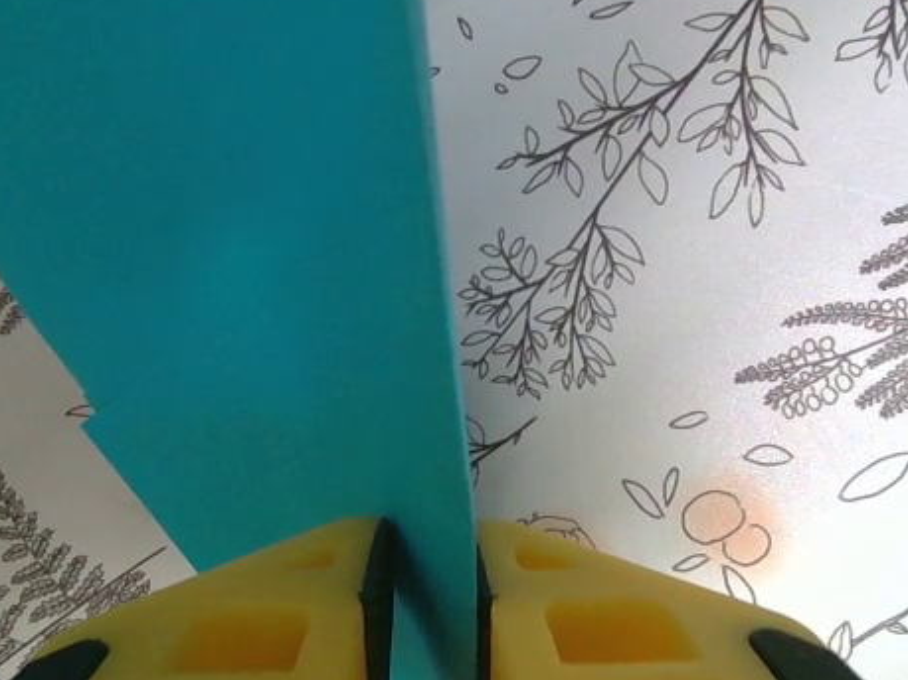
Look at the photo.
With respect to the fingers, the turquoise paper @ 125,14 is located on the left.
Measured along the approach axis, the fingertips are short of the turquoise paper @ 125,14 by 34 millimeters.
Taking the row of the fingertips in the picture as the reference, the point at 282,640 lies below it.
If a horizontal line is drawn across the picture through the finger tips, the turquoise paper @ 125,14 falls above it.
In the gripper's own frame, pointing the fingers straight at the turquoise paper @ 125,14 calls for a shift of 39 millimeters to the left and 59 millimeters up.
